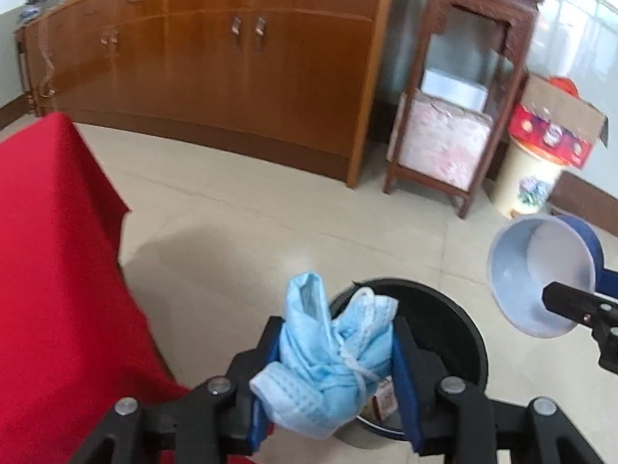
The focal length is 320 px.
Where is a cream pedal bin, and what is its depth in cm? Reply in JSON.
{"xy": [530, 177], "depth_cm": 94.4}
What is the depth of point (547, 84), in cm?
72.5
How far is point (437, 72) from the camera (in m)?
0.929
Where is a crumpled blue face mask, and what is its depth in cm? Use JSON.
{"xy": [333, 348], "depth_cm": 10.1}
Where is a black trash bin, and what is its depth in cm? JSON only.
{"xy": [457, 333], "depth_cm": 44.5}
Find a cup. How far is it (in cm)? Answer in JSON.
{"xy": [540, 276], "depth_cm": 18.4}
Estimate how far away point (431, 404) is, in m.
0.071
